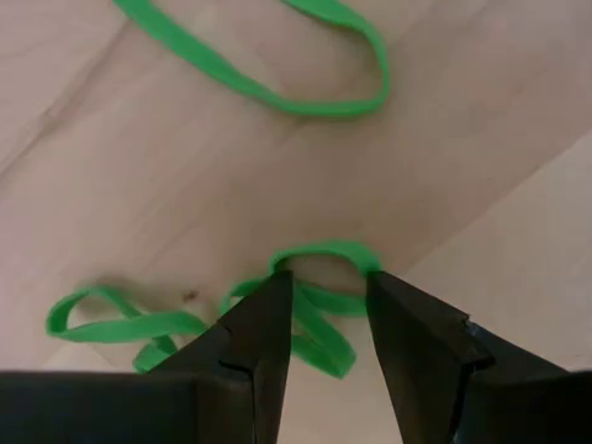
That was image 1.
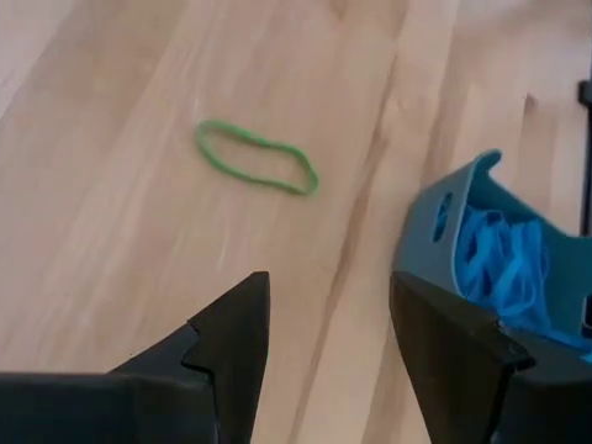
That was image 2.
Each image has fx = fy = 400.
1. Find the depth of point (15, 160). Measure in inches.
7.0 in.
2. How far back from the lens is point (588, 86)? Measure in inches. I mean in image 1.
3.6 in.
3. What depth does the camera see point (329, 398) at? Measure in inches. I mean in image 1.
4.6 in.
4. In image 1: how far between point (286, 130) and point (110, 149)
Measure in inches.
1.8 in.
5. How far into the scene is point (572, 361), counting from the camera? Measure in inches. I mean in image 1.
4.3 in.
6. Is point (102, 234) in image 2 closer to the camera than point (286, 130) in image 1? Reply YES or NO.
NO.
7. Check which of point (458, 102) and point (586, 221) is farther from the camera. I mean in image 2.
Point (586, 221).
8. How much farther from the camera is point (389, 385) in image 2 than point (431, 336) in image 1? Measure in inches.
6.8 in.
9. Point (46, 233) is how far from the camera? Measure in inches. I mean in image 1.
4.2 in.
